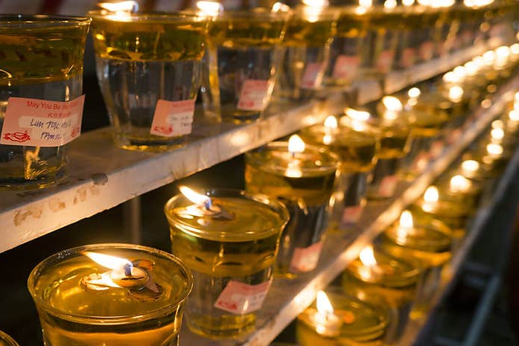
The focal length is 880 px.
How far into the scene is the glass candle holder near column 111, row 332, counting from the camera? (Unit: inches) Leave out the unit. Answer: 16.1
